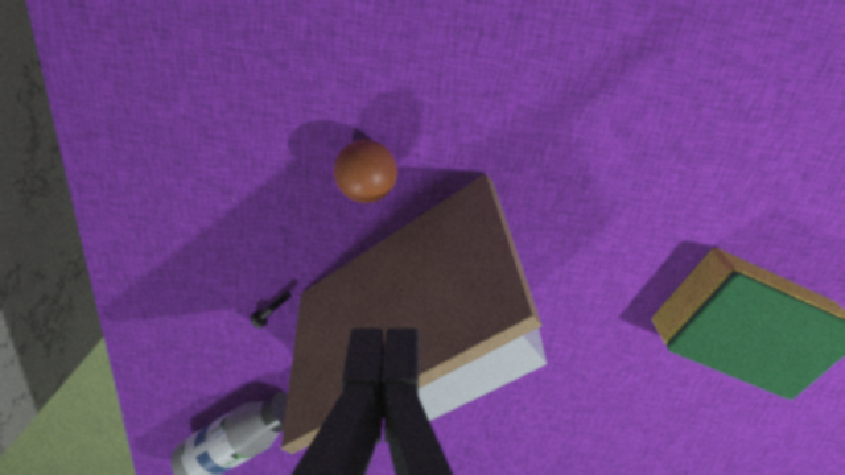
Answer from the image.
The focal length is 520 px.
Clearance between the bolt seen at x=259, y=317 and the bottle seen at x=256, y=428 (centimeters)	6.6
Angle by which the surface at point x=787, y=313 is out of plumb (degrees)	90
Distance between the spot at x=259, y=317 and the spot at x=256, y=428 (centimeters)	9.9
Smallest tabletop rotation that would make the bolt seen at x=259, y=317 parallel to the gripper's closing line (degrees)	44
